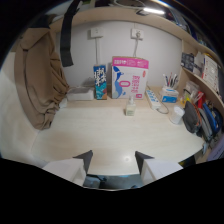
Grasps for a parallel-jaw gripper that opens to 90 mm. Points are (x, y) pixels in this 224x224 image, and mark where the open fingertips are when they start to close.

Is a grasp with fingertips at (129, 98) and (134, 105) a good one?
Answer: Yes

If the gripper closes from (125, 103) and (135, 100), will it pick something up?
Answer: Yes

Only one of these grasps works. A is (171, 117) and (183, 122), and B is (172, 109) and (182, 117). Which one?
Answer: B

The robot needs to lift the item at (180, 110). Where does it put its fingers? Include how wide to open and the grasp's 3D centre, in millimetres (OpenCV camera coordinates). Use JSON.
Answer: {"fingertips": [[171, 110], [182, 118]], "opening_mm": 90, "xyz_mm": [380, 10, 405]}

